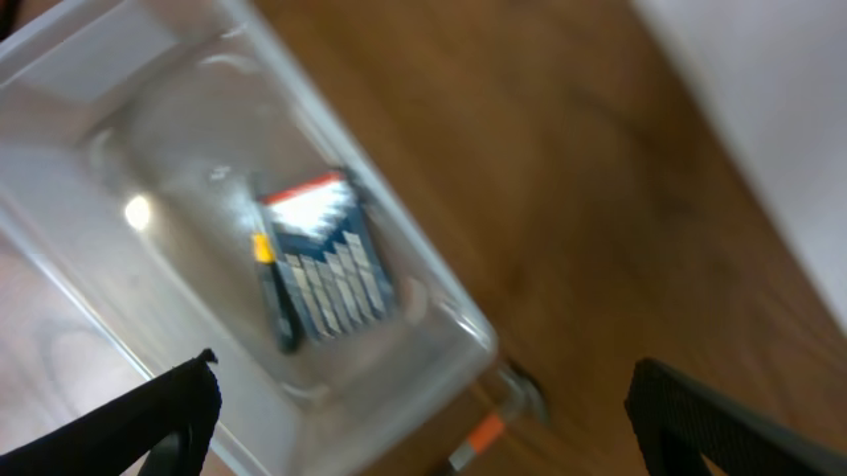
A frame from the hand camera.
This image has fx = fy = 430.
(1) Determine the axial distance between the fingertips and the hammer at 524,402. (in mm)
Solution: The approach depth from the fingertips to the hammer at 524,402 is about 234 mm.
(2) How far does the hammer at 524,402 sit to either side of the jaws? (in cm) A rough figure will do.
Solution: The lateral offset of the hammer at 524,402 from the gripper fingertips is 10 cm right.
